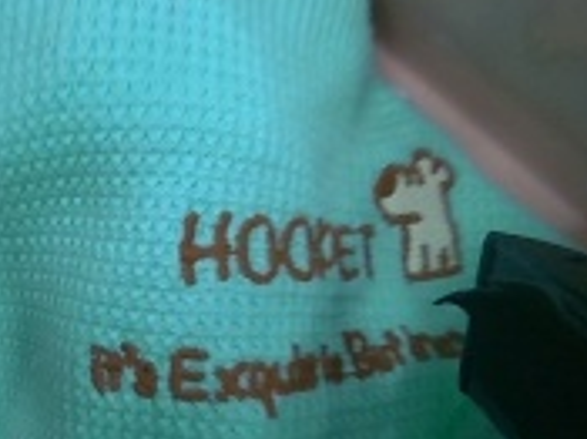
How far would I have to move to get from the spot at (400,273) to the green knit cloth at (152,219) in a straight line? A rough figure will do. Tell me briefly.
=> Straight line: 2 inches.
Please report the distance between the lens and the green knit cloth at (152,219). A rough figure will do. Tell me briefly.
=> Maybe 4 inches.
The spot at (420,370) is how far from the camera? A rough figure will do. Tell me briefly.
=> 4 inches, roughly.
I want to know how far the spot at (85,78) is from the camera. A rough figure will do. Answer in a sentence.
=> I'd say 4 inches.
